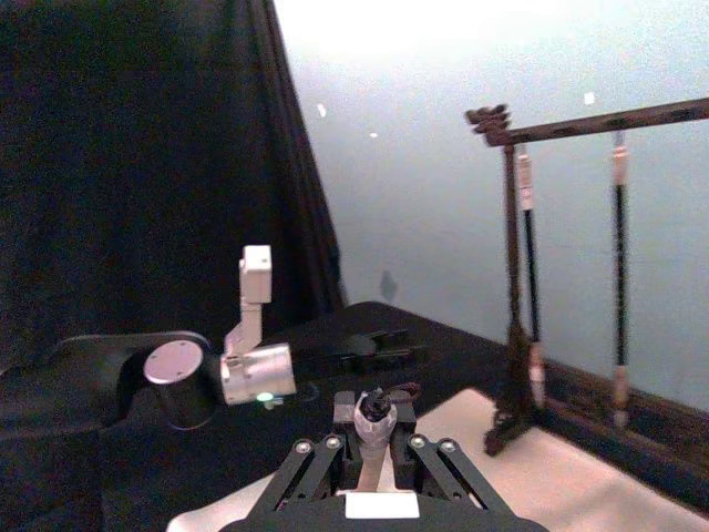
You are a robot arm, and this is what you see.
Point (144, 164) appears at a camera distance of 34.4 in.
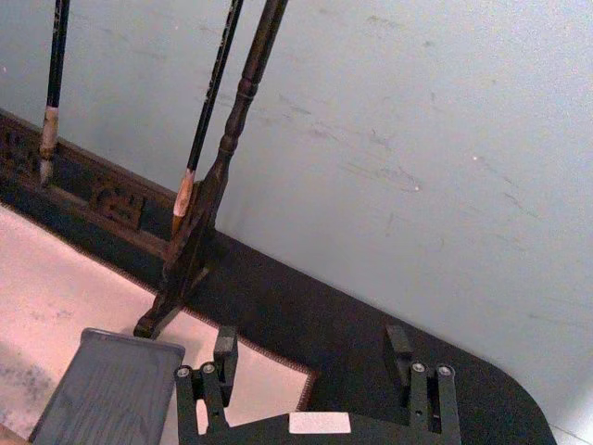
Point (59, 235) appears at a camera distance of 13.9 in.
